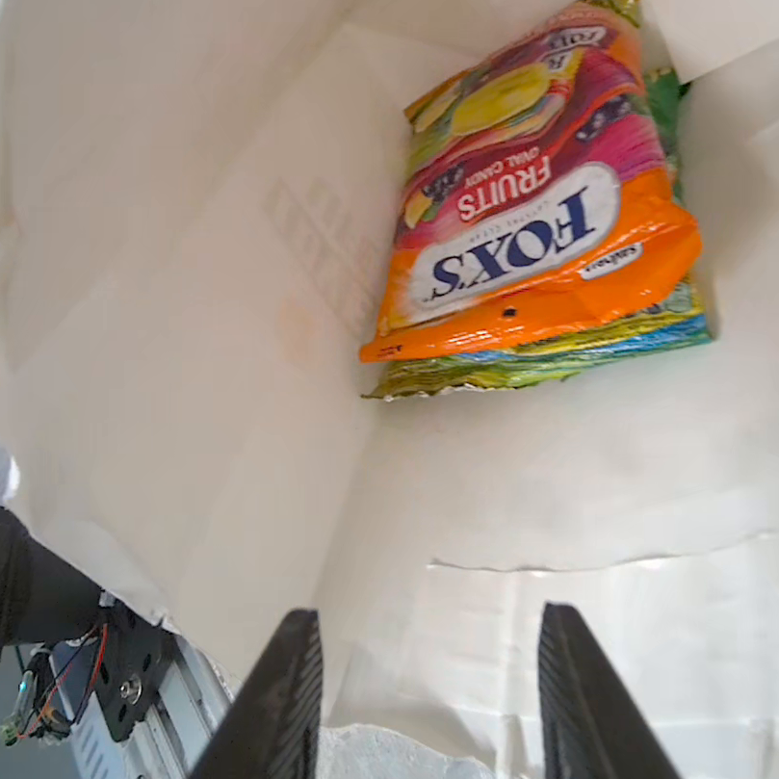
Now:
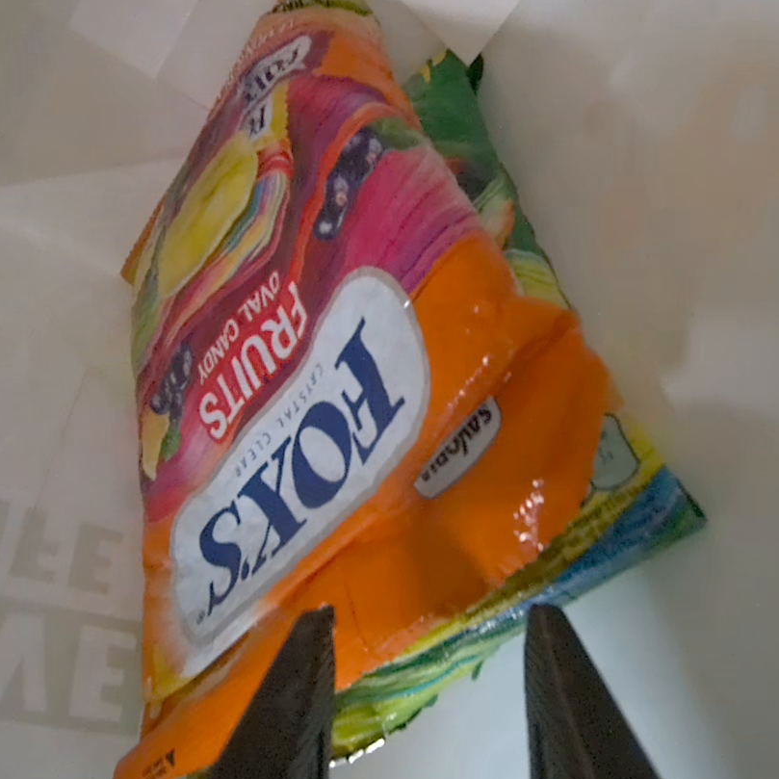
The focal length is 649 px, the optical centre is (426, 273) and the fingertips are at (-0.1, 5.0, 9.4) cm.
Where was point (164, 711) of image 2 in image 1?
[391, 333]
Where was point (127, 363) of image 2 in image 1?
[405, 162]
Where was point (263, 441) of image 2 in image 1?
[494, 229]
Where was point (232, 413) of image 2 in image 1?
[479, 209]
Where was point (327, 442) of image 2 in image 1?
[536, 240]
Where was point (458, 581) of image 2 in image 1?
[585, 318]
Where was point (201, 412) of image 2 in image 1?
[459, 203]
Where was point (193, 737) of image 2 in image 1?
[414, 342]
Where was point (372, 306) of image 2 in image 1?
[595, 181]
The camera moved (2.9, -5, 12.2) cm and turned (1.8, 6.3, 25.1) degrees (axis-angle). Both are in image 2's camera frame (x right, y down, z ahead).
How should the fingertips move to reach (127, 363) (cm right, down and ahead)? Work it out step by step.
In image 1: (405, 162)
Lens distortion: small
With the camera's turn undone = (405, 162) rotated by (-1.8, -6.3, -25.1) degrees = (294, 216)
Disparity in x = 294 − 127 = 167 px
Pixels from centre = 294 − 426 = -132 px
Depth = (focal length × move right − pixels from centre × move ahead) ÷ disparity = (649 × 2.9 − (-132) × 12.2) ÷ 167 = (1882.1 − (-1610.4)) ÷ 167 = 3492.5 ÷ 167 = 20.9 cm
Right of the camera ≈ -9.6 cm
Down from the camera ≈ 2.7 cm
From the fingertips = (right, down, depth) − fingertips = (-9.6, 2.7, 20.9) − (-0.1, 5.0, 9.4) = (-9.5, -2.3, 11.5) cm
Between the fingers? no
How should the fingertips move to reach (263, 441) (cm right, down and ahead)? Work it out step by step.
In image 1: (494, 229)
Lens distortion: small, but non-square pixels can throw off triangulation
Estimated depth ≈ 15.3 cm
Right of the camera ≈ -3.8 cm
Down from the camera ≈ 3.7 cm
From the fingertips = (right, down, depth) − fingertips = (-3.8, 3.7, 15.3) − (-0.1, 5.0, 9.4) = (-3.7, -1.3, 5.9) cm
Between the fingers? no
